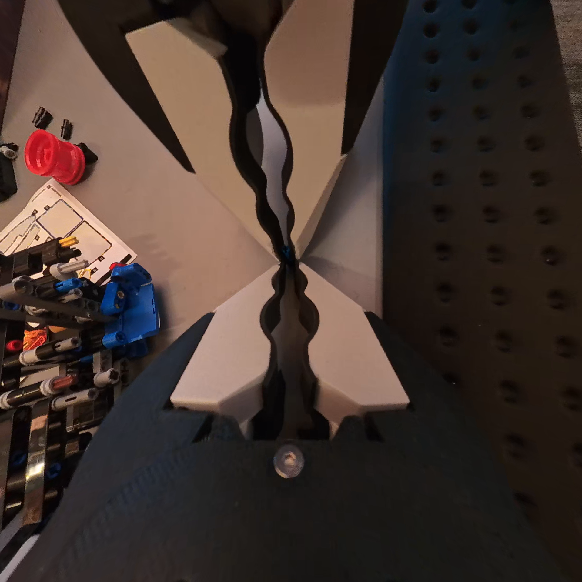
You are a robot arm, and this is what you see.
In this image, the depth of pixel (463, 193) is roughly 0.13 m.
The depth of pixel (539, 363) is 0.11 m.
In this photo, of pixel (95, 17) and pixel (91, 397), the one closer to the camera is pixel (95, 17).
